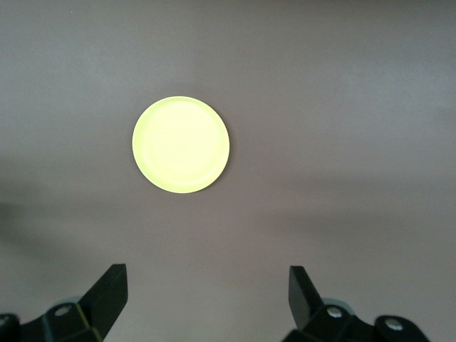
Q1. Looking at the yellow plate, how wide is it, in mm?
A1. approximately 185 millimeters

